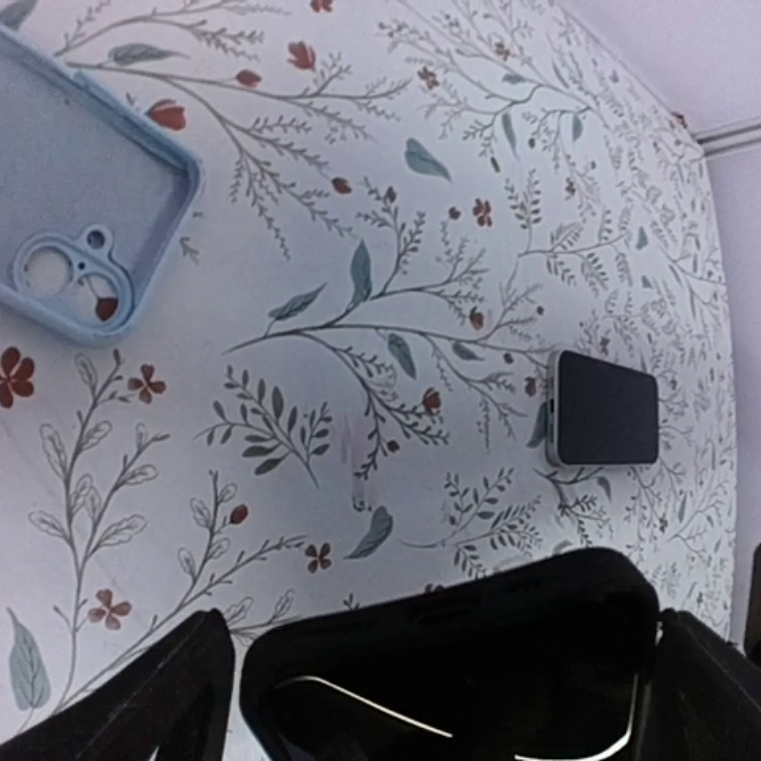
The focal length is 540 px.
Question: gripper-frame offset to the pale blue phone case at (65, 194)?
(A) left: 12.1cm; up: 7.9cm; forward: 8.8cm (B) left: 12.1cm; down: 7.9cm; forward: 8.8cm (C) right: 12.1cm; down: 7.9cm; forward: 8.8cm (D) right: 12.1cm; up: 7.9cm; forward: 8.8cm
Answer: (A)

